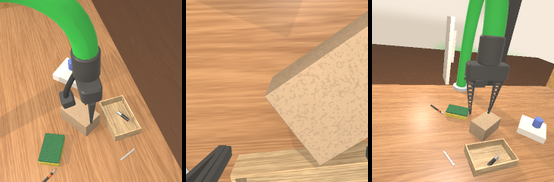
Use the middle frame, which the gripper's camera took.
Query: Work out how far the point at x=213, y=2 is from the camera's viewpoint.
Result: Somewhere near 15.0cm.
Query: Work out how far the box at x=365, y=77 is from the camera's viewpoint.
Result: Somewhere near 10.7cm.
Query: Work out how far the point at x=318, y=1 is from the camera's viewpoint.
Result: Somewhere near 14.2cm.
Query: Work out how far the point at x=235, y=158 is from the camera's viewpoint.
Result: Somewhere near 19.3cm.
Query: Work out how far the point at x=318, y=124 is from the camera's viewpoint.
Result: Somewhere near 11.9cm.
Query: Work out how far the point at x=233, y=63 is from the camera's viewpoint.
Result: Somewhere near 16.4cm.
